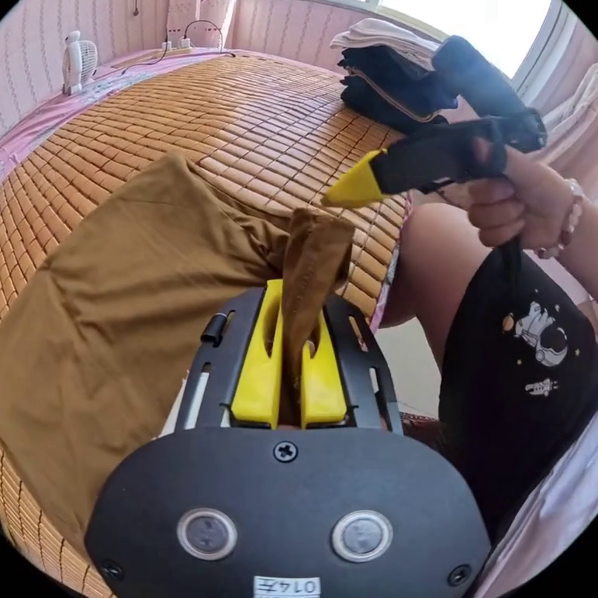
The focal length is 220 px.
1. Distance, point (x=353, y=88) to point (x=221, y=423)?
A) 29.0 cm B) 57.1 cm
B)
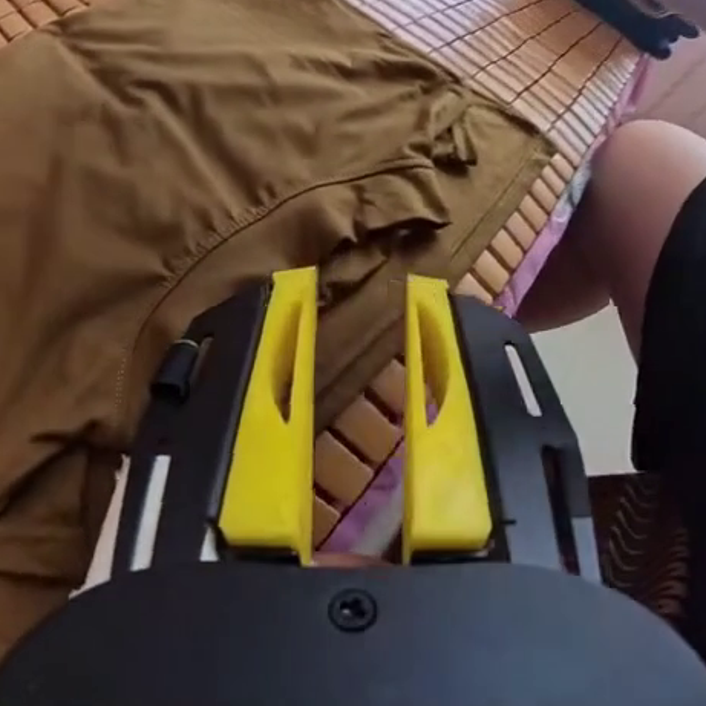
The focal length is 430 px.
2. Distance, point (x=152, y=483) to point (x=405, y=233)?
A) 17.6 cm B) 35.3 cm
A)
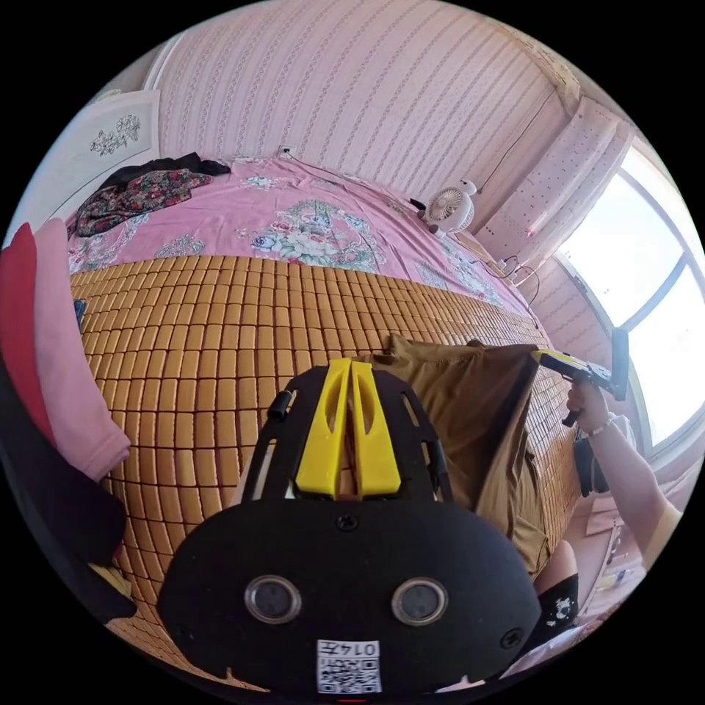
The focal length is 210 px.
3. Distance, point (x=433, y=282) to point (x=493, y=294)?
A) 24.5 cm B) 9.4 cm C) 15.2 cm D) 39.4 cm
D)
